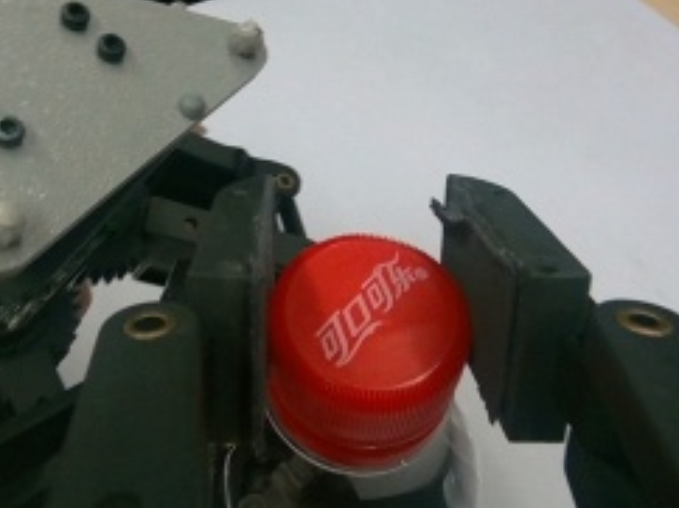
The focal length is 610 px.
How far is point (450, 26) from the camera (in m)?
0.46
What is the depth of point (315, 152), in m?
0.39
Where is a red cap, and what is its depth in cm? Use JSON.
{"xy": [366, 341], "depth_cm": 9.3}
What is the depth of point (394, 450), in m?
0.10
